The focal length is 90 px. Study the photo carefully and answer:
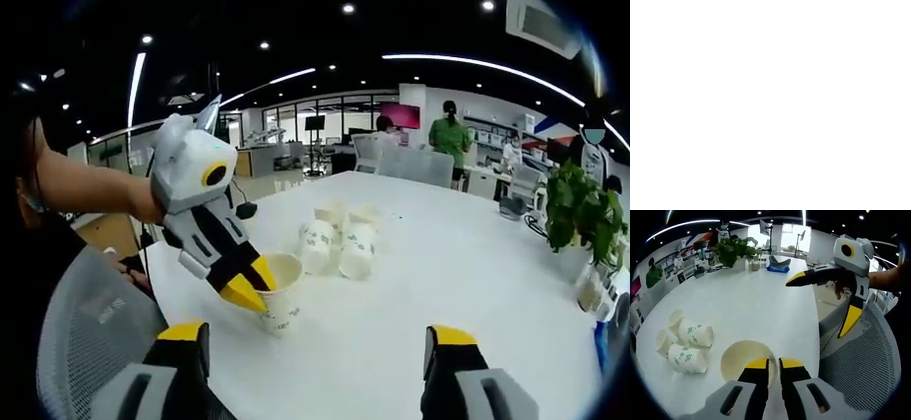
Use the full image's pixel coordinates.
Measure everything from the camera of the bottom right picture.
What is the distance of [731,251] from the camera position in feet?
1.512

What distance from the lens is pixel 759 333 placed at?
24.3cm

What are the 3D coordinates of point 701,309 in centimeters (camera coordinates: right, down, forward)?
(-29.2, -2.2, 29.8)

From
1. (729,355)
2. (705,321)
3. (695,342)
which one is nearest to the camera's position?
(729,355)

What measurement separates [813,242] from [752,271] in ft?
17.504

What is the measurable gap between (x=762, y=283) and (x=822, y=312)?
5.034ft

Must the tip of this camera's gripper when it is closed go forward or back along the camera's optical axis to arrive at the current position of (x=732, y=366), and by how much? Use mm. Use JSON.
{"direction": "back", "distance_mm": 20}

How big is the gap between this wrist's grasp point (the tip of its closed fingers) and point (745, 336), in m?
0.127

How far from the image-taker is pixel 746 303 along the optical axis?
33.7cm

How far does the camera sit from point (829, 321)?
253 mm

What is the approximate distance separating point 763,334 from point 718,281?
499 mm

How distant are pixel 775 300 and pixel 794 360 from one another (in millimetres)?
293

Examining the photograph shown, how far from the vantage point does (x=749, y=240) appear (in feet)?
1.698

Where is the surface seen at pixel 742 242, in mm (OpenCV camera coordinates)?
(-217, -528, 490)

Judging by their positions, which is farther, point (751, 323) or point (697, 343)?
point (751, 323)

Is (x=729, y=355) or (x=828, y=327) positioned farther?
(x=828, y=327)

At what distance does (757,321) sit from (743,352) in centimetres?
16.0

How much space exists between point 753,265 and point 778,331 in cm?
60.0

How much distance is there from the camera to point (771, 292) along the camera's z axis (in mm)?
406

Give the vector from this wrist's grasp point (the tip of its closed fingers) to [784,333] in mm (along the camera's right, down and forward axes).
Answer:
(36, 0, 124)

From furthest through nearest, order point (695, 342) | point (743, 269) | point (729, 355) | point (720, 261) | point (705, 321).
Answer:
point (743, 269)
point (720, 261)
point (705, 321)
point (695, 342)
point (729, 355)

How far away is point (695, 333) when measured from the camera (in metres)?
0.158

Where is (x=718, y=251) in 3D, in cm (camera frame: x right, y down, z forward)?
(-38.9, -45.9, 47.0)

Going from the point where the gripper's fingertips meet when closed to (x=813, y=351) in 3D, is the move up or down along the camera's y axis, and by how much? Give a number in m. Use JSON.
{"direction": "down", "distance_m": 0.044}

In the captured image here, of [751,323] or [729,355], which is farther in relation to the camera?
[751,323]

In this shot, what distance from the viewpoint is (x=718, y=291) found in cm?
40.8

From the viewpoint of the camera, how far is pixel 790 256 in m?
2.830
